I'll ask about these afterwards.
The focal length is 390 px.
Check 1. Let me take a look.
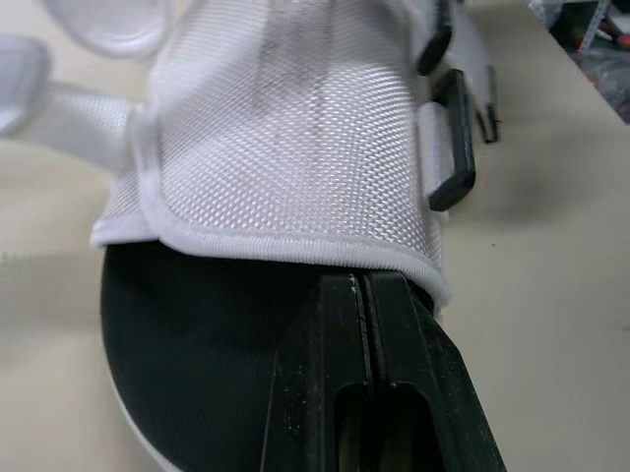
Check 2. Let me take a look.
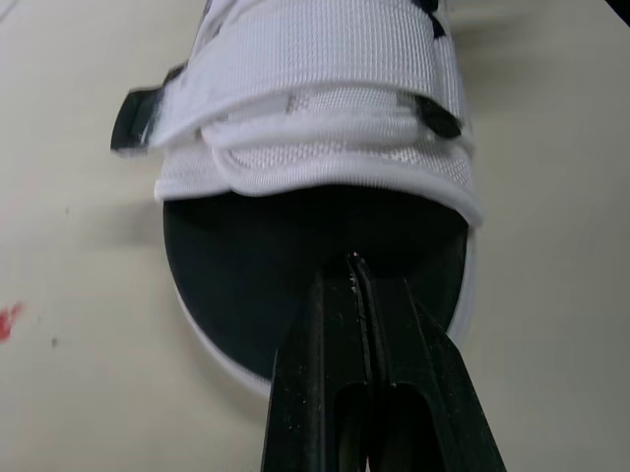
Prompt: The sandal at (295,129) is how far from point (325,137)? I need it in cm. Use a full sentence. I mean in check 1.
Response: distance from point (325,137) to the sandal at (295,129) is roughly 0.9 centimetres

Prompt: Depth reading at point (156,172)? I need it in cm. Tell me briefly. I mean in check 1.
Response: The depth of point (156,172) is 11.6 centimetres.

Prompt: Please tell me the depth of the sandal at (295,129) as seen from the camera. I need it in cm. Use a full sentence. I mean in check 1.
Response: By my estimate, the sandal at (295,129) is 9.9 centimetres from the camera.

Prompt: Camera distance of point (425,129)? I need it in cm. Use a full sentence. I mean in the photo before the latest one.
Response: From where the picture was taken, point (425,129) is about 10.6 centimetres away.

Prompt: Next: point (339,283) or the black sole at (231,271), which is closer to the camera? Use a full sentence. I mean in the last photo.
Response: Depth-wise, of point (339,283) and the black sole at (231,271), the nearer is point (339,283).

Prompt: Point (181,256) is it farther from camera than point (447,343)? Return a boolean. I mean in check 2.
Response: true

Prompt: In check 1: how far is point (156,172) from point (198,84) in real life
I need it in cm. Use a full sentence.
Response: In the real scene, point (198,84) and point (156,172) are separated by 3.2 centimetres, point to point.

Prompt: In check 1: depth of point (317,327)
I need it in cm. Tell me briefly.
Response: Point (317,327) appears at a camera distance of 6.4 centimetres.

